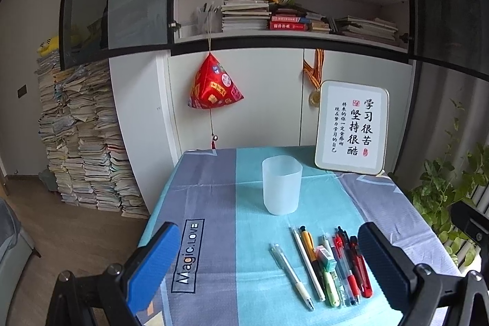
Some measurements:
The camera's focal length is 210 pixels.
Prompt: Loading items starting from the right side of the image, is the red pyramid ornament loaded before or after the framed calligraphy sign?
Response: After.

Prompt: Does dragging the framed calligraphy sign leftward take it away from the middle of the image?
Response: No.

Prompt: Two boxes are each made to snugly fit one item, the framed calligraphy sign or the frosted plastic cup. Which box is made for the framed calligraphy sign, the bigger box or the smaller box?
Response: The bigger box.

Prompt: If a ripple spread out evenly in all directions from the camera, which object would it pass first, the red pyramid ornament or the frosted plastic cup?
Response: The frosted plastic cup.

Prompt: Would the gripper need to open wider for the frosted plastic cup than for the framed calligraphy sign?
Response: No.

